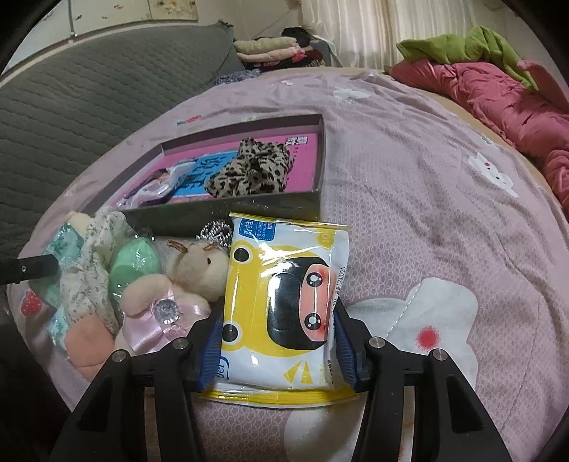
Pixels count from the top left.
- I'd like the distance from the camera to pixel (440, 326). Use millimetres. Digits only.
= 90
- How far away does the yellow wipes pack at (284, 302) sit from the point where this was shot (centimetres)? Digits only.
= 10.7
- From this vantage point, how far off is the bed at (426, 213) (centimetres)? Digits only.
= 15.4
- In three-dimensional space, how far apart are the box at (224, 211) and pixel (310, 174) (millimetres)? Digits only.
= 97
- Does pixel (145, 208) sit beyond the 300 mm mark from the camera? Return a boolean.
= false
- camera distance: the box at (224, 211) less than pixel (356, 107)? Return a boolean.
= true
